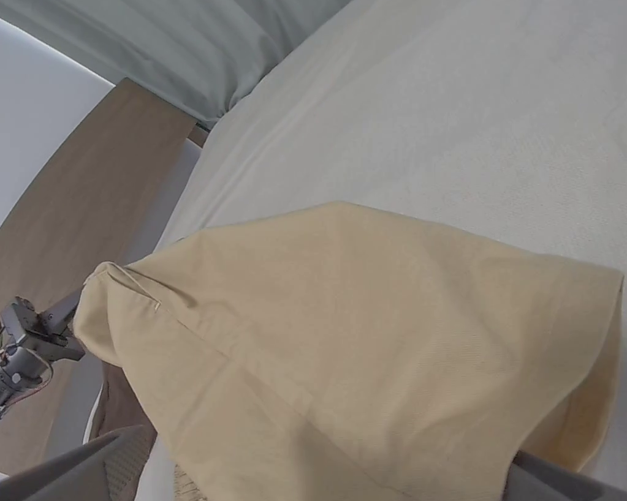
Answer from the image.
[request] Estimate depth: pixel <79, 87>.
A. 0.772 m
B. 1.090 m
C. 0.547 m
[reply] B
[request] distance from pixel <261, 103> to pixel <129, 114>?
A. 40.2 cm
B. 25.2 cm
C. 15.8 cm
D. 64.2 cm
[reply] D
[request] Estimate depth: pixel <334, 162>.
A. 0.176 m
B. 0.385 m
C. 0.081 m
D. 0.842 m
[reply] B
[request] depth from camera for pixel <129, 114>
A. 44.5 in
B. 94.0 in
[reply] A
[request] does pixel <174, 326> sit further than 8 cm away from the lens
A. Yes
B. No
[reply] A
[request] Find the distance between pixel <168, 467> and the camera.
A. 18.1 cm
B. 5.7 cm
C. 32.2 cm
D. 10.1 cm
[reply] C
